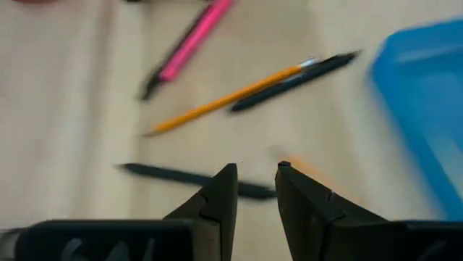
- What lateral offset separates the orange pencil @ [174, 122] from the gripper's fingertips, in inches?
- 2.6in left
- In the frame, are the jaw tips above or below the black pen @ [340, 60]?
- below
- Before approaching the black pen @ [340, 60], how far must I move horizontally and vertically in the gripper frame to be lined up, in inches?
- 3.8in right and 1.6in up
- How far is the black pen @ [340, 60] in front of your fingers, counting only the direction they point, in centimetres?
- about 14.8cm
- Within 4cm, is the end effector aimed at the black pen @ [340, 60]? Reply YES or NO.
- NO
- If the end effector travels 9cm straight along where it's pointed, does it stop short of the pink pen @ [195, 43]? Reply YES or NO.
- YES
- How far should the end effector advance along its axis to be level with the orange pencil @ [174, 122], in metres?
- about 0.115m
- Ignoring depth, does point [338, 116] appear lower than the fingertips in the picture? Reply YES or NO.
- NO
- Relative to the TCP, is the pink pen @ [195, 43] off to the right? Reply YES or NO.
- NO
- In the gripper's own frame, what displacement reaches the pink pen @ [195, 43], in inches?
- 2.0in left, 2.2in up and 6.9in forward
